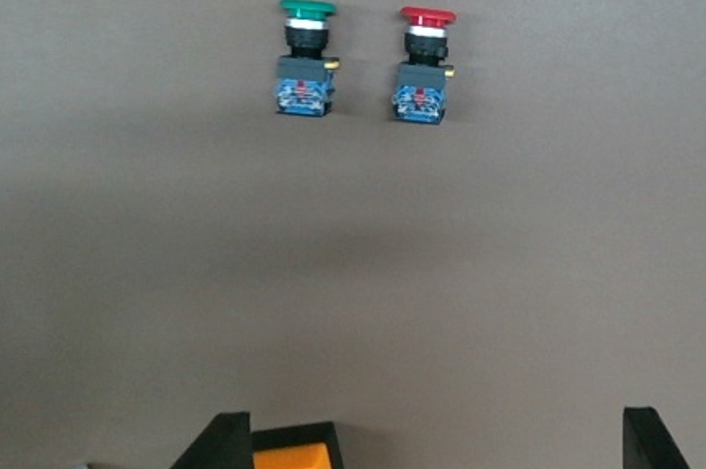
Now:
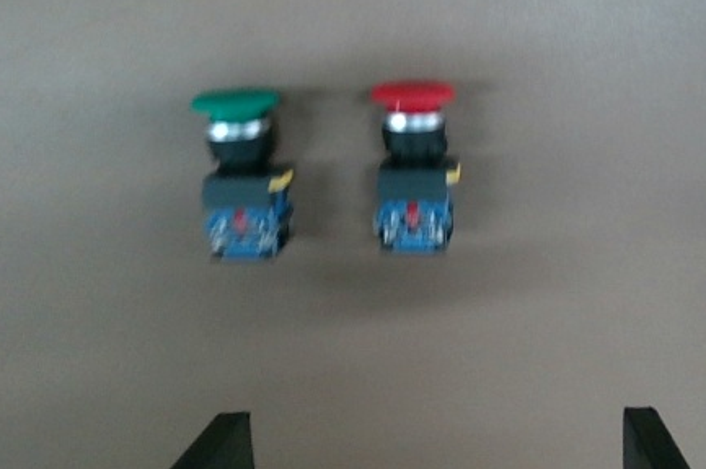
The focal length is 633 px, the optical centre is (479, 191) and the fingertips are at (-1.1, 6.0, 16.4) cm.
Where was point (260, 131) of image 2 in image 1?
[322, 27]
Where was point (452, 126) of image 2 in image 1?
[452, 42]
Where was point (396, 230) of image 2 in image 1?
[407, 106]
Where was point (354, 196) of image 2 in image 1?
[378, 85]
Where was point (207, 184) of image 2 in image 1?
[281, 60]
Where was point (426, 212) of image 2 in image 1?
[429, 96]
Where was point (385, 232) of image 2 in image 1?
[399, 107]
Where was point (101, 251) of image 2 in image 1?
[195, 104]
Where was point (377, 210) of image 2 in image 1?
[395, 92]
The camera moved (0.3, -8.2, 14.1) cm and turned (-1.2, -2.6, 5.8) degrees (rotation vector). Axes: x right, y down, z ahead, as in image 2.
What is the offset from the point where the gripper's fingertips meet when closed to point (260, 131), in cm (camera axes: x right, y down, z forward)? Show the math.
In image 1: (322, 27)
Lens distortion: small
With the camera's turn undone = (322, 27) rotated by (1.2, 2.6, -5.8) degrees = (335, 30)
Shift in y = 30 − 131 = -101 px
Pixels from centre = 30 − 191 = -161 px
Depth = (focal length × move down − pixels from centre × move ahead) / shift = (633 × (-8.2) − (-161) × 14.1) / (-101) = (-5190.6 − (-2270.1)) / (-101) = -2920.5 / (-101) = 28.9 cm
Right of the camera = (x − centre x) × depth / focal length = (260 − 479) × 28.9 / 633 = -10.0 cm
Down from the camera = (y − centre y) × depth / focal length = (131 − 191) × 28.9 / 633 = -2.7 cm
Offset = (right, down, depth) − fingertips = (-10.0, -2.7, 28.9) − (-1.1, 6.0, 16.4) = (-8.9, -8.7, 12.5) cm
Between the fingers? no
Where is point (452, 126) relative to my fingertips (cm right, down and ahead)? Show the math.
In image 1: (452, 42)
Lens distortion: small
With the camera's turn undone = (452, 42) rotated by (1.2, 2.6, -5.8) degrees = (465, 30)
Shift in y = 30 − 126 = -96 px
Pixels from centre = 30 − 191 = -161 px
Depth = (focal length × move down − pixels from centre × move ahead) / shift = (633 × (-8.2) − (-161) × 14.1) / (-96) = (-5190.6 − (-2270.1)) / (-96) = -2920.5 / (-96) = 30.4 cm
Right of the camera = (x − centre x) × depth / focal length = (452 − 479) × 30.4 / 633 = -1.3 cm
Down from the camera = (y − centre y) × depth / focal length = (126 − 191) × 30.4 / 633 = -3.1 cm
Offset = (right, down, depth) − fingertips = (-1.3, -3.1, 30.4) − (-1.1, 6.0, 16.4) = (-0.2, -9.1, 14.0) cm
Between the fingers? no
